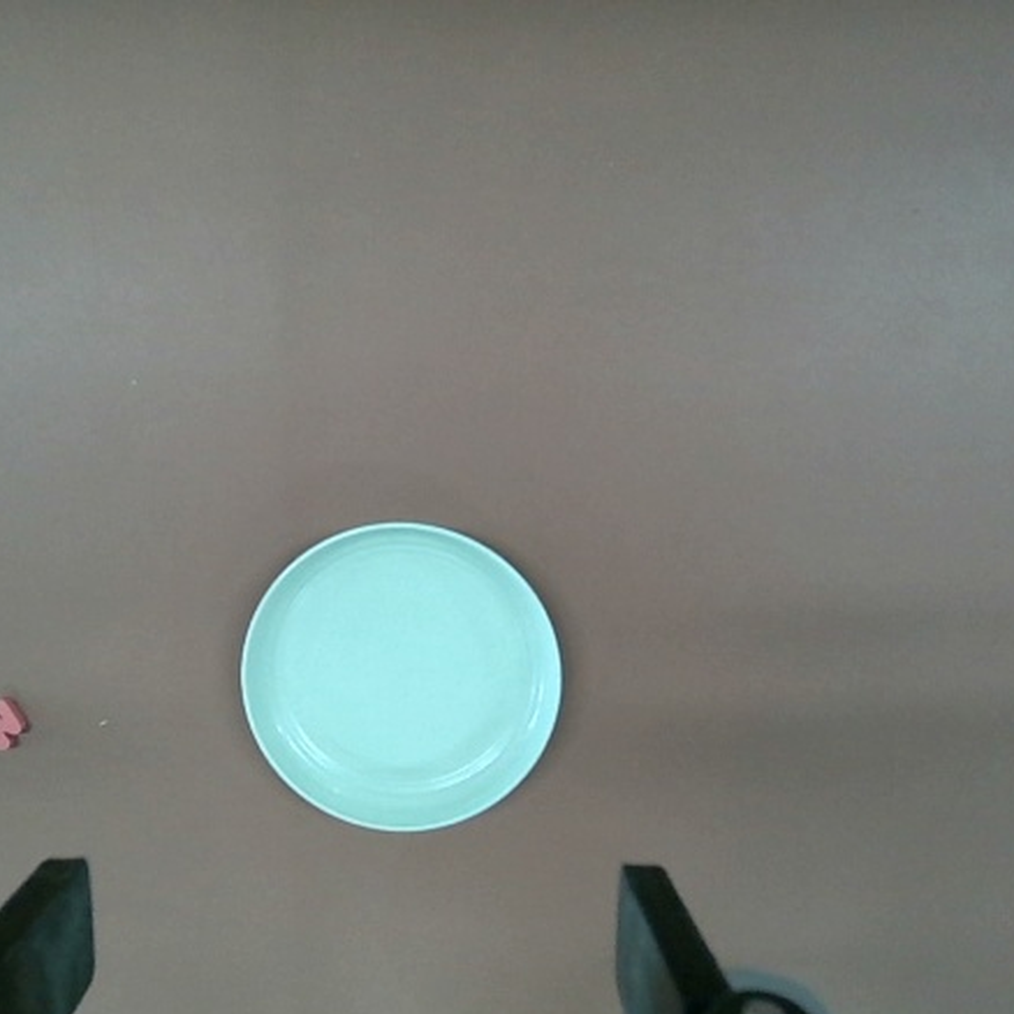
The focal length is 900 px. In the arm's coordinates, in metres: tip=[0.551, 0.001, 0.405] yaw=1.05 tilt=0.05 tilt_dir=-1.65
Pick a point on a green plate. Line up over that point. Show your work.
Green plate: pixel (401, 674)
Where the gripper would land: (428, 567)
Gap right in the picture ≈ -0.018 m
Gap up in the picture ≈ -0.070 m
Picture right, in the arm's axes = (cos(yaw), sin(yaw)) = (cos(1.05), sin(1.05)) = (0.498, 0.867)
Picture up, in the arm's axes = (-sin(yaw), cos(yaw)) = (-0.867, 0.498)
Move = gap right × picture right + gap up × picture up = -0.018 × (0.498, 0.867) + (-0.070) × (-0.867, 0.498) = (0.052, -0.050) m
Goal = tip + move = (0.551, 0.001) + (0.052, -0.050) = (0.603, -0.049) m
Length of the move = √(0.052² + (-0.050)²) = 0.072 m
Lined up already (within 0.02 m)? 0.072 ≥ 0.02, so no
